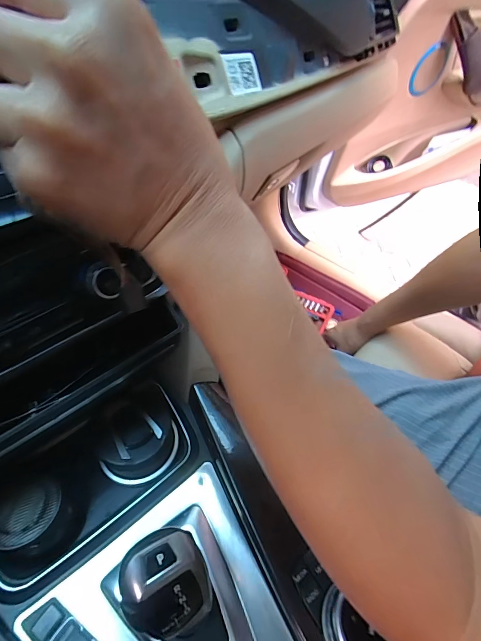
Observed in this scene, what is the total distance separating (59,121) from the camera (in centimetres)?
12.0

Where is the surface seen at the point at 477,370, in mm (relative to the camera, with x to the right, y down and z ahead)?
(391, 83, 563)

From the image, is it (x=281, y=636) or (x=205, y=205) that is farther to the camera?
(x=281, y=636)

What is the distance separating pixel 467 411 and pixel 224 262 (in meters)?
0.381

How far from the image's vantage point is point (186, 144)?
14.8cm

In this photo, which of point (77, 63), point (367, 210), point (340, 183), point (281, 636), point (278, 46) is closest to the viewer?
point (77, 63)

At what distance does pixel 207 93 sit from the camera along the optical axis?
0.921 feet

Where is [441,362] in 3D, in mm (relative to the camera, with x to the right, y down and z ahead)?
(353, 75, 598)

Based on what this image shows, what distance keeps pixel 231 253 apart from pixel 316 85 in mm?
342

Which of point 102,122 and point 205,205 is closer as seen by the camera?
point 102,122

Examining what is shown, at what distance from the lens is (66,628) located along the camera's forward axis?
10.16 inches

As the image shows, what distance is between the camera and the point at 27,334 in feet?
0.725

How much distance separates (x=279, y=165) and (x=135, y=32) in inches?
11.37

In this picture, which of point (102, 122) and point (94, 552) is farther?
point (94, 552)

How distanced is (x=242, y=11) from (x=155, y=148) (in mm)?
264

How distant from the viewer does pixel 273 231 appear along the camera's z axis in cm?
95.4

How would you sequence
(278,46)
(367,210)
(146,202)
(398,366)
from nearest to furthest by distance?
(146,202)
(278,46)
(398,366)
(367,210)

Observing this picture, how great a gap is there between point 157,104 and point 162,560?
23.1cm

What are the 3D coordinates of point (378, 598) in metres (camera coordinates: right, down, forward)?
(0.065, 0.132, 0.162)

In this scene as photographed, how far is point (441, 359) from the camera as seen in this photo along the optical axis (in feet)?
1.975

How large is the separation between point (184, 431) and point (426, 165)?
111.0 cm

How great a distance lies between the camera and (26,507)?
0.937ft

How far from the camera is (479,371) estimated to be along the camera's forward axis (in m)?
0.561
